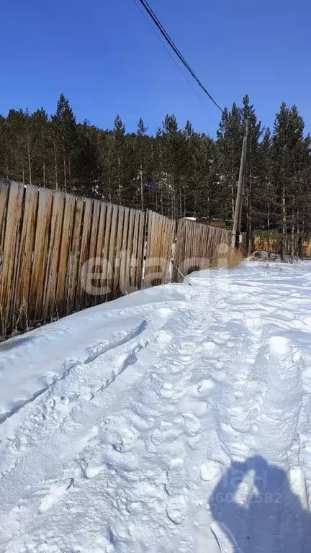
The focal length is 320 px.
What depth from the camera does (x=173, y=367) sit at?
3.16 meters

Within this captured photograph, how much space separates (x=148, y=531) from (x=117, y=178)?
30.6 metres

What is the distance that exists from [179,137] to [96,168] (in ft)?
27.4

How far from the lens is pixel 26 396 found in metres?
2.33

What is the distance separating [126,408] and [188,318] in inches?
100

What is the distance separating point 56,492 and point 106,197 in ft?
103

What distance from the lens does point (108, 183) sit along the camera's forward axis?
31.0 m

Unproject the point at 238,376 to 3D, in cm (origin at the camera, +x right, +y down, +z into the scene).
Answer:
(78, 93, 295)

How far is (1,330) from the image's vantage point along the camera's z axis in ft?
11.2

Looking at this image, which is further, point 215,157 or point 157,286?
point 215,157

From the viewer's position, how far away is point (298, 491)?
1645mm

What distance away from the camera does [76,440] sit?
80.3 inches

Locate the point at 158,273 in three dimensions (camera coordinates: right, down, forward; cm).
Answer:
(8, -8, 741)

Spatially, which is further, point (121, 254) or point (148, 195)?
point (148, 195)

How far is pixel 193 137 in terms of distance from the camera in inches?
1407

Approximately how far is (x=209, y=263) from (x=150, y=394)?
1029 centimetres

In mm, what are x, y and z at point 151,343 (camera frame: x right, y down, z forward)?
(-46, 781, 3701)

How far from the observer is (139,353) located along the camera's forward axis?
3.40 meters

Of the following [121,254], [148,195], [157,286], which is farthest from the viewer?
[148,195]

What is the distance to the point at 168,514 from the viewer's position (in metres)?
1.52

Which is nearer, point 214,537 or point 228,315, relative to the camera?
point 214,537

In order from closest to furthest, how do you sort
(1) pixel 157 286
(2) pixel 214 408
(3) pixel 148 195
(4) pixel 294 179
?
(2) pixel 214 408 < (1) pixel 157 286 < (4) pixel 294 179 < (3) pixel 148 195

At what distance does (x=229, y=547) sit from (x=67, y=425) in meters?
1.25
